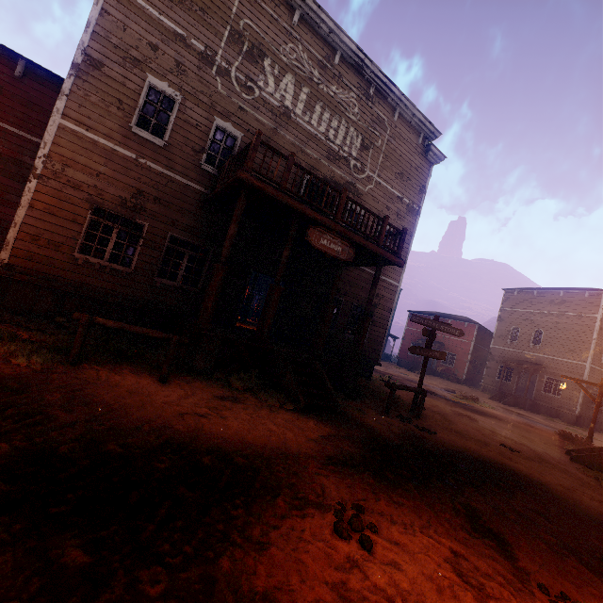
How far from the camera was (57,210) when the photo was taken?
25.6 ft

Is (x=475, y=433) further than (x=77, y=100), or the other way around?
(x=475, y=433)

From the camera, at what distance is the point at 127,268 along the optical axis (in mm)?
8758

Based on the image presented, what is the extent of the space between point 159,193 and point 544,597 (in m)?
10.8

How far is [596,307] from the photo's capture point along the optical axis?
24.4m

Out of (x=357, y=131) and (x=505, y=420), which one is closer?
(x=357, y=131)

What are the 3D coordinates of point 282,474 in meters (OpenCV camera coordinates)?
(-0.24, 2.14, 3.73)

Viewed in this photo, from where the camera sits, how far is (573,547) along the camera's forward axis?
405 centimetres

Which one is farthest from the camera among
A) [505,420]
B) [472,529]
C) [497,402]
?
[497,402]

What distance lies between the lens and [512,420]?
1636cm

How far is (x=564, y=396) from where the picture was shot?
24.6 meters

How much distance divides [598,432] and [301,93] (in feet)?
106

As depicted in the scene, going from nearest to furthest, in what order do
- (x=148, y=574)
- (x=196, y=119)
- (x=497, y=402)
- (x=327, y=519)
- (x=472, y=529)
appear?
(x=148, y=574), (x=327, y=519), (x=472, y=529), (x=196, y=119), (x=497, y=402)

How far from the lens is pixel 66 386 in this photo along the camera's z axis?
173 inches

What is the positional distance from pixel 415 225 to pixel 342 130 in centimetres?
592

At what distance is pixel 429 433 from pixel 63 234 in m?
11.0

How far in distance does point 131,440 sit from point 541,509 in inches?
255

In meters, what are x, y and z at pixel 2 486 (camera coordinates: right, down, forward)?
(-2.29, 1.42, 2.31)

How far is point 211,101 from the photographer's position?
9523mm

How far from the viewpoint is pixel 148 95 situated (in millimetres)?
12297

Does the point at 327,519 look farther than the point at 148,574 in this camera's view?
Yes

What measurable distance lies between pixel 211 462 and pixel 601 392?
1883cm

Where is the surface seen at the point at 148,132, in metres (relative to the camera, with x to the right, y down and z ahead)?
(-4.64, -5.13, 9.14)
